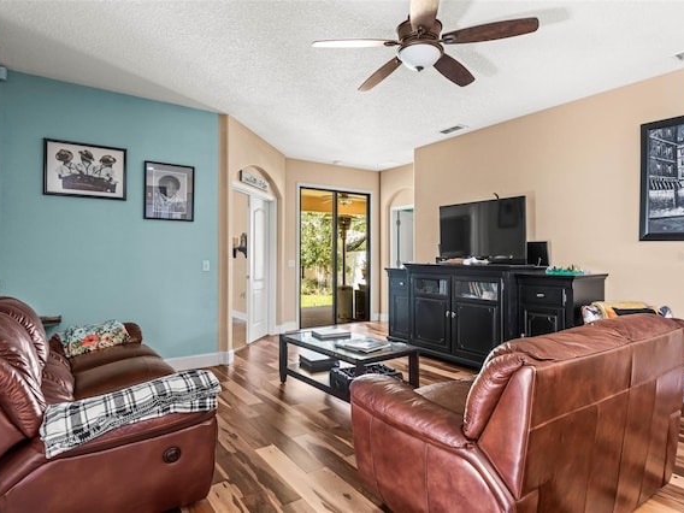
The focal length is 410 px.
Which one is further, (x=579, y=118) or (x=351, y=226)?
(x=351, y=226)

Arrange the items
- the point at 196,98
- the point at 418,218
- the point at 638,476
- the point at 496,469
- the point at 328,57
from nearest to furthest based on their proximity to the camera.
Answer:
1. the point at 496,469
2. the point at 638,476
3. the point at 328,57
4. the point at 196,98
5. the point at 418,218

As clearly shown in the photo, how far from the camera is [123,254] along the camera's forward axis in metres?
4.03

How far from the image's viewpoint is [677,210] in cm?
345

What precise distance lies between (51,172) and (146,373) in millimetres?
2342

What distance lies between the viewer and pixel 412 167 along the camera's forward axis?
7168mm

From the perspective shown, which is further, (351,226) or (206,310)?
(351,226)

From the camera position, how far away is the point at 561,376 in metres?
1.36

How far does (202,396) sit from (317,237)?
555cm

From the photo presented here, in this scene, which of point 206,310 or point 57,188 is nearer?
point 57,188

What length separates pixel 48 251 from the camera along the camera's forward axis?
3.66 metres

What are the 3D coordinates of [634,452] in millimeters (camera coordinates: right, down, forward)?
(1251, 839, 1787)

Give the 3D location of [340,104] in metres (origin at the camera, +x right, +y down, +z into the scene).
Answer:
(-0.02, -1.58, 4.26)

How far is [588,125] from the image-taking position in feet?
13.3

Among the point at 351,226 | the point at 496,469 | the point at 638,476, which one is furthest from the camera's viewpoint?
the point at 351,226

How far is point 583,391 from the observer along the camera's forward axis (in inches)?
57.0

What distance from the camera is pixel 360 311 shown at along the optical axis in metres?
7.78

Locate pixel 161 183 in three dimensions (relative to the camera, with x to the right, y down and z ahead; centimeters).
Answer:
(-187, -76, 424)

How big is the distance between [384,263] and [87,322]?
503 centimetres

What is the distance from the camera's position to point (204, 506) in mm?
2002

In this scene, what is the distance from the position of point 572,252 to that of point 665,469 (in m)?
2.52

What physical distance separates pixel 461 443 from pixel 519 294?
3.04 metres

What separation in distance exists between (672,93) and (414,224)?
3141mm
